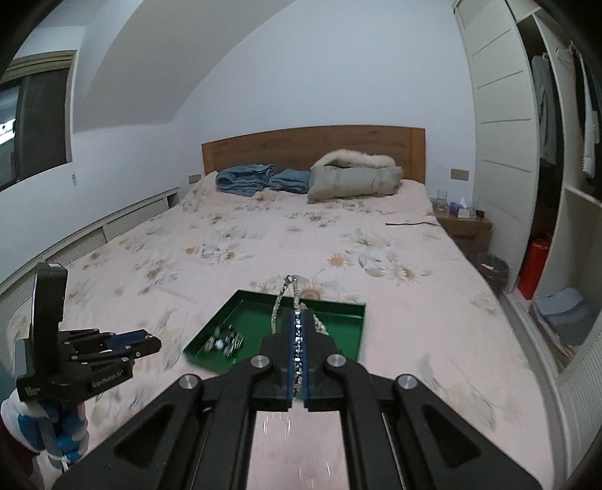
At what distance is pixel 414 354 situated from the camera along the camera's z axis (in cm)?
34.6

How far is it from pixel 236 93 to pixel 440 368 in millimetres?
2170

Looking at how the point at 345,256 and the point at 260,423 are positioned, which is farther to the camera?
the point at 345,256

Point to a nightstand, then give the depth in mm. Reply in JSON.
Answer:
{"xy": [465, 228], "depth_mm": 1217}

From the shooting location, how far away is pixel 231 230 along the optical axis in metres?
1.02

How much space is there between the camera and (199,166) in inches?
77.92

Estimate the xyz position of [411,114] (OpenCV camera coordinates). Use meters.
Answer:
(0.832, -1.016, 1.323)

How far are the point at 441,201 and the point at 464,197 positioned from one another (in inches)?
12.27

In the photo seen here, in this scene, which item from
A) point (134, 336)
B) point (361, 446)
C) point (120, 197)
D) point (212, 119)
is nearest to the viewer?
point (361, 446)

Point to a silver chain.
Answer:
(297, 294)

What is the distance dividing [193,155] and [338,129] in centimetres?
137.9

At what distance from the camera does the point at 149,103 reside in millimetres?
1402

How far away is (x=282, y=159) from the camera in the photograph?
1.71 m

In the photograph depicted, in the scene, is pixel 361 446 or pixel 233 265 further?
pixel 233 265

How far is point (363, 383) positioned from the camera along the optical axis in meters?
0.07

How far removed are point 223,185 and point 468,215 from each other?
5.670 ft

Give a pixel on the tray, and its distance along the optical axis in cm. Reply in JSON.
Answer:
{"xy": [339, 307], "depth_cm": 46.8}

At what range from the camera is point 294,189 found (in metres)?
1.46

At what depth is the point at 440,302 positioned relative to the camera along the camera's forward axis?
0.46 metres

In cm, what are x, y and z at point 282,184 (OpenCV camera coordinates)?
(-10.4, -44.8, 145.6)
